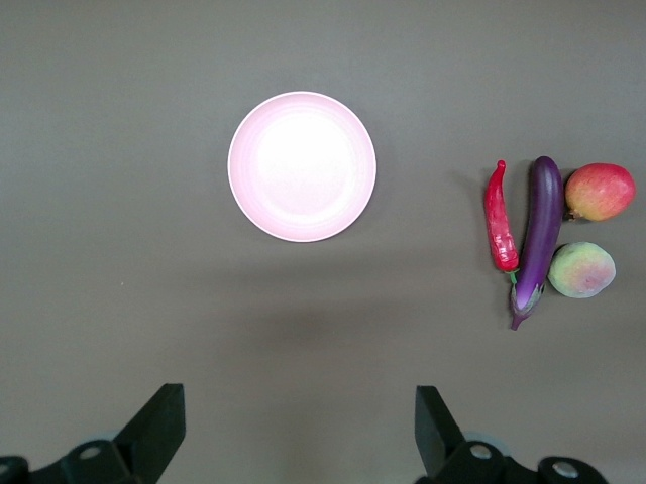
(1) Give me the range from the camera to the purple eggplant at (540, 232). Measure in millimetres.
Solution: It's about 535 millimetres away.
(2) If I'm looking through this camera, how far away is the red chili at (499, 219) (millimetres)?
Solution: Somewhere near 543 millimetres.
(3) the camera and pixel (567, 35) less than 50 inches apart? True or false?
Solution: True
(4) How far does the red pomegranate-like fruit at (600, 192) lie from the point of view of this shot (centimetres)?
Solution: 50.6 centimetres from the camera.
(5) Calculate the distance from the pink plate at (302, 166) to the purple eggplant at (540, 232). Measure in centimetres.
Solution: Approximately 34.0 centimetres.
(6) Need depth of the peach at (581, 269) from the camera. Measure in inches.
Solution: I'd estimate 20.5 inches.
